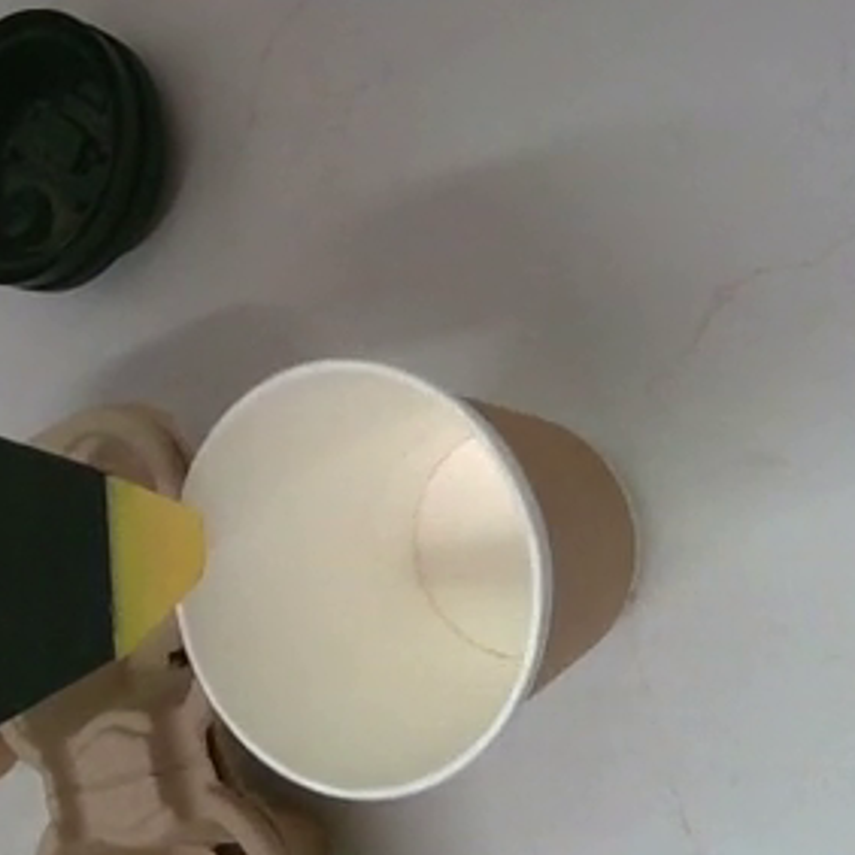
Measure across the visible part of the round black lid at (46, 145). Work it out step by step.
True size ≈ 9.0 cm
Edges: (31, 290), (61, 13)
Size in pixels = sqrt((61 - 31)^2 + (290 - 13)^2) = 279 px
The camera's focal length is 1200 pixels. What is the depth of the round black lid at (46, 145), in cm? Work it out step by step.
Depth = focal length * true size / size in pixels = 1200 * 9.0 / 279 = 38.7 cm
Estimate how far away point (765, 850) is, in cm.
27.8
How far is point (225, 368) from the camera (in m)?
0.383
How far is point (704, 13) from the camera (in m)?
0.282
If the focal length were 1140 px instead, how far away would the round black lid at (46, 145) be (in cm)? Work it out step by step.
Depth = focal length * true size / size in pixels = 1140 * 9.0 / 279 = 36.8 cm
